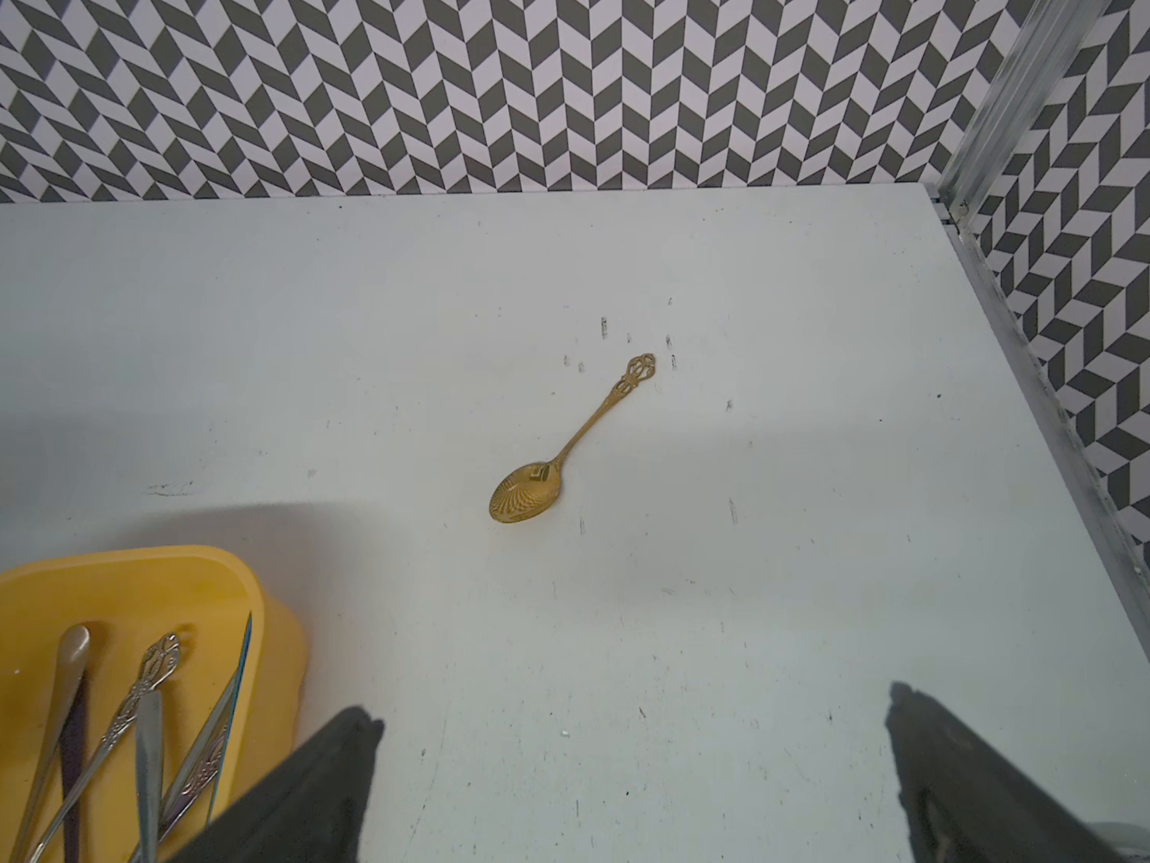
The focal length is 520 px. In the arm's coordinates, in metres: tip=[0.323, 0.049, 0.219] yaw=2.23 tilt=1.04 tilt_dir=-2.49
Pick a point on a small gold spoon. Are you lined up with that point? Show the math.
Small gold spoon: pixel (536, 487)
Where the gripper would land, going straight down: (599, 764)
Error right in the image: about -0.040 m
Error up in the image: about 0.142 m
Image right, in the arm's axes = (cos(yaw), sin(yaw)) = (cos(2.23), sin(2.23)) = (-0.612, 0.790)
Image up, in the arm's axes = (-sin(yaw), cos(yaw)) = (-0.790, -0.612)
Move = error right * image right + error up * image up = -0.040 * (-0.612, 0.790) + 0.142 * (-0.790, -0.612) = (-0.088, -0.119) m
Target = tip + move = (0.323, 0.049) + (-0.088, -0.119) = (0.235, -0.070) m
Length of the move = sqrt((-0.088)^2 + (-0.119)^2) = 0.148 m
Lined up (within 0.02 m)? 0.148 >= 0.02, so no
